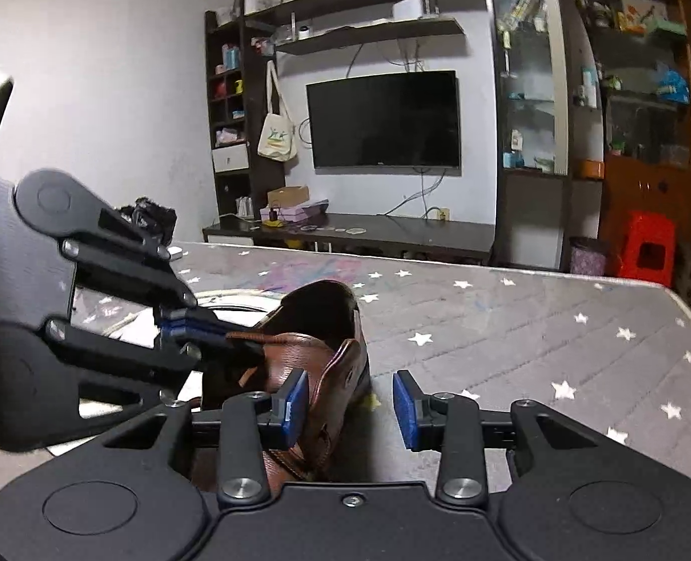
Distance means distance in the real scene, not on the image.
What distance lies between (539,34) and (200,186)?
2340mm

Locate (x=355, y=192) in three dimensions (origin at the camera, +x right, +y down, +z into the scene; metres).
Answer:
(0.069, -0.609, 2.521)

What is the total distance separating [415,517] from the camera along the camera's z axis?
0.159 ft

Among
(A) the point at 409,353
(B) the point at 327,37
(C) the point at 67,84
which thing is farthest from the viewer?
(B) the point at 327,37

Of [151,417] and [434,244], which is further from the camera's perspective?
[434,244]

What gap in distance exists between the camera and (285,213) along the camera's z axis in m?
2.396

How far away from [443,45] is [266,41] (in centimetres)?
122.2

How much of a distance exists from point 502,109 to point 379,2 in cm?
108.6

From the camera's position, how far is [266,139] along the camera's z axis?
2.406 meters

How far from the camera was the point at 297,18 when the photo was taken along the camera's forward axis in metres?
2.093

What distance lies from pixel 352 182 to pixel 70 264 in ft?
8.116

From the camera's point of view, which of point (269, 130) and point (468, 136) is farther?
point (269, 130)

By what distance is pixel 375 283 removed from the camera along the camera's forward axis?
502mm

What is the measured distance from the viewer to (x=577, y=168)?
162.7cm

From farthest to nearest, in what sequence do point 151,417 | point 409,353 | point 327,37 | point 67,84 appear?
point 327,37
point 67,84
point 409,353
point 151,417

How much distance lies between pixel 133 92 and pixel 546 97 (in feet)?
7.727

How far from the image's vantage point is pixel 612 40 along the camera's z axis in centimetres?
144.4

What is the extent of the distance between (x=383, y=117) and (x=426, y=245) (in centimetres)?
92.1

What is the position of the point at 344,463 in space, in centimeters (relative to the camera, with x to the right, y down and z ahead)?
(-0.1, 11.9, 22.0)

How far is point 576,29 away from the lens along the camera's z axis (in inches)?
54.01

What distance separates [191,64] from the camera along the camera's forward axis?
2144 millimetres

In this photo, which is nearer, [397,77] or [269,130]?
[397,77]

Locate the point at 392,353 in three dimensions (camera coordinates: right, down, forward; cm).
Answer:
(4.4, 6.8, 34.0)
